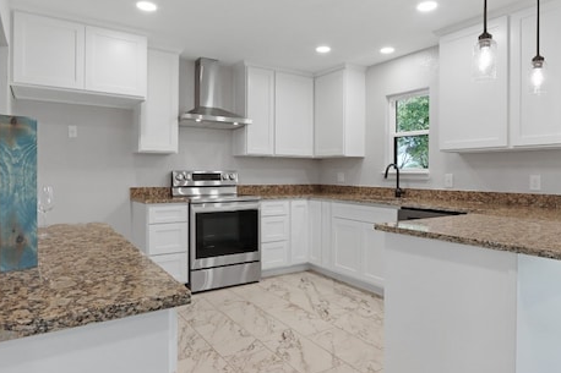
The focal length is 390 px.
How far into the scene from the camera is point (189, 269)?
377 cm

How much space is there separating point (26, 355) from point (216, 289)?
3.22 m

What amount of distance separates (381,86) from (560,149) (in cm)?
197

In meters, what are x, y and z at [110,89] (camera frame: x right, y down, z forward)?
(-1.43, -0.82, 3.33)

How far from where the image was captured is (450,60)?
3.08 metres

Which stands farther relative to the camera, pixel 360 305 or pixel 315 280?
pixel 315 280

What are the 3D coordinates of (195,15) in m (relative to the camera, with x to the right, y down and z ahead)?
(-0.66, -1.35, 3.02)

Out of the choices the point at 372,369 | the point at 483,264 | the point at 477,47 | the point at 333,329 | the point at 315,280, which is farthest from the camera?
the point at 315,280

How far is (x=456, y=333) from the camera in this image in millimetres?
1539

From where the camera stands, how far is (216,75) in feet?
13.9

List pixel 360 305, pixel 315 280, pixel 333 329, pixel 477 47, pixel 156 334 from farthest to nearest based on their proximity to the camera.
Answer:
pixel 315 280, pixel 360 305, pixel 333 329, pixel 477 47, pixel 156 334

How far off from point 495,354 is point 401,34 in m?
2.76

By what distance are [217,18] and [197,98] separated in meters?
1.23

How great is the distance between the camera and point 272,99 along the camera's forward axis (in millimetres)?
4443

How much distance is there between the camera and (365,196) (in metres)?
4.37

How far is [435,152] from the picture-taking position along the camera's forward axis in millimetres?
3613

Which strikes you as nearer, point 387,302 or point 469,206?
point 387,302

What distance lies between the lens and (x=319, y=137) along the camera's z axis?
15.2 feet

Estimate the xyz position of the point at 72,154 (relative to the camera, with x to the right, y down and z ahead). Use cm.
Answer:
(-195, -31, 375)

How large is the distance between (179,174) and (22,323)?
3499mm

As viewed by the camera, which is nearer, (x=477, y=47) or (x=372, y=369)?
(x=477, y=47)

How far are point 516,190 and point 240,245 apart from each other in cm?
260

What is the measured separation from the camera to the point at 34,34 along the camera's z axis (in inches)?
118
